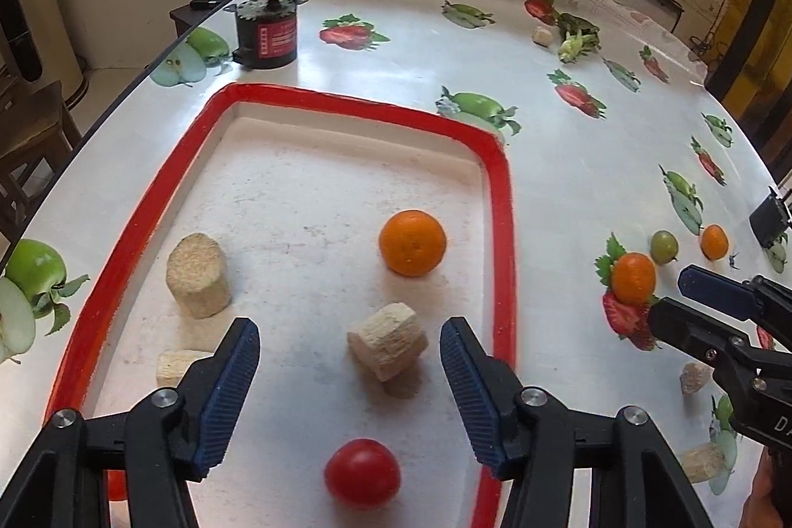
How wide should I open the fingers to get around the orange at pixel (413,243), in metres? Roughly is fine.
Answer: roughly 0.04 metres
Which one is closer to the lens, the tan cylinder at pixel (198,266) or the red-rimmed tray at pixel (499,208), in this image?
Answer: The closer one is the tan cylinder.
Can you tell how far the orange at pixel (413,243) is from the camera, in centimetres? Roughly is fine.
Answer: Approximately 18 centimetres.
